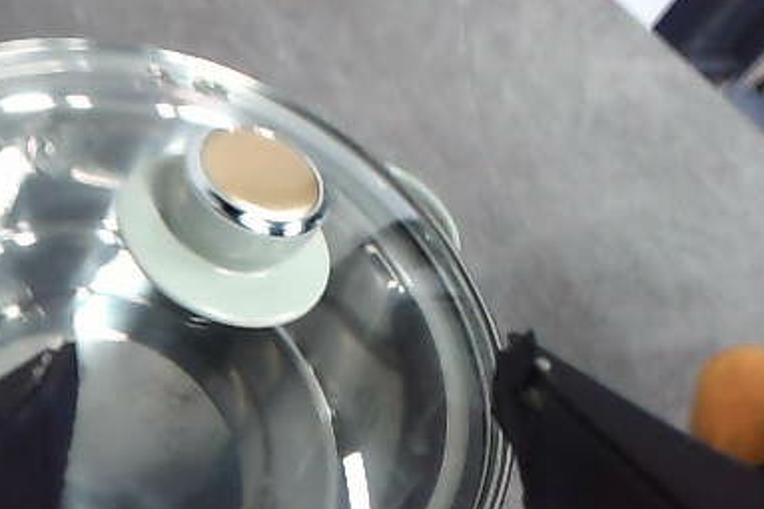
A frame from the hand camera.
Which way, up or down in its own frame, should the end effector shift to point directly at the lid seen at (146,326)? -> Down.
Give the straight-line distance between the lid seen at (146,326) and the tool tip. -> 0.305 metres.
